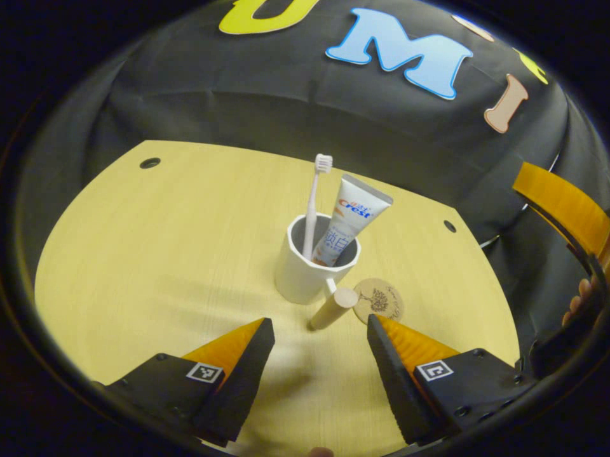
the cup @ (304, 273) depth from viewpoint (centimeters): 20.0
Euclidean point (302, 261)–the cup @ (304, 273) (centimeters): 1.7
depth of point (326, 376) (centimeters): 18.6
